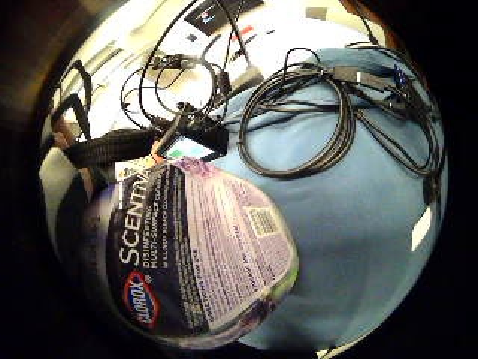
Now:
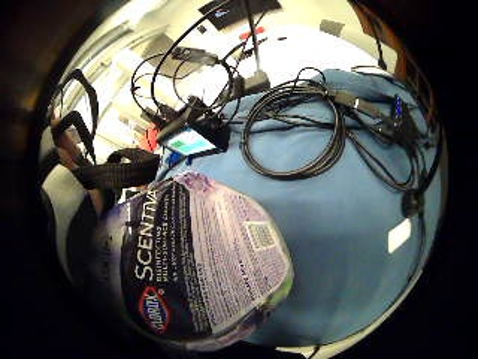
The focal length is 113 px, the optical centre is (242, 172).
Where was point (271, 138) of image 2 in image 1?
[270, 133]
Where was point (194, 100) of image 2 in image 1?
[184, 106]
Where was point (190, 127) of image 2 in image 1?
[183, 135]
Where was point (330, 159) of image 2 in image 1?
[341, 146]
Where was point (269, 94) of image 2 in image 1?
[262, 86]
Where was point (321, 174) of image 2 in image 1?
[333, 166]
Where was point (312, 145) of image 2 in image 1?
[318, 133]
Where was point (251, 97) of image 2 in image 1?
[245, 93]
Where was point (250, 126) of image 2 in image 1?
[246, 123]
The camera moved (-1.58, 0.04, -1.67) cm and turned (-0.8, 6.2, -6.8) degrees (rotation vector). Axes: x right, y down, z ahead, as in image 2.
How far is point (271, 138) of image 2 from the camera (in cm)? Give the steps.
Same point in image 1: (270, 133)
Lens distortion: small
Without the rotation = (270, 133) rotated by (0.8, -6.2, 6.8) degrees = (262, 135)
Parallax in x = 262 - 271 = -9 px, too small to triangulate
Depth by eye ~ 16.7 cm
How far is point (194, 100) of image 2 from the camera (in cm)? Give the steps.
Same point in image 1: (184, 106)
Lens distortion: too large to triangulate
Depth by eye ~ 15.2 cm
